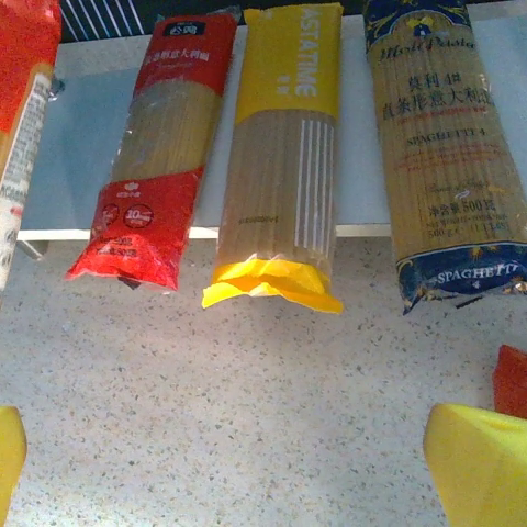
To bring the red pack at <143, 216> horizontally closer to the yellow pack at <277, 227>, is moving it leftward in the image the wrong way? -> Yes
To move the view from the red pack at <143, 216> over to the yellow pack at <277, 227>, should the frame pan left or right? -> Right
